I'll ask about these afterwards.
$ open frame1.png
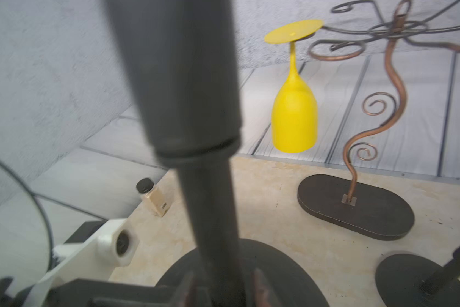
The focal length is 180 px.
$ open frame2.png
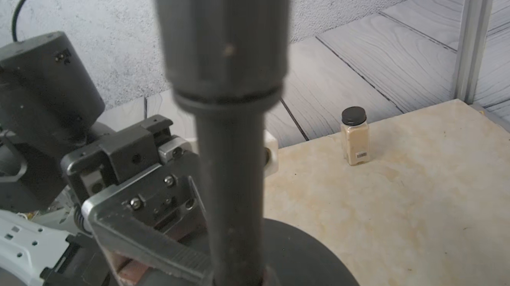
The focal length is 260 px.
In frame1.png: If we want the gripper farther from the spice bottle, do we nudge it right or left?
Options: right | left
right

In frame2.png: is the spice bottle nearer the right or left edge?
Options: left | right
right

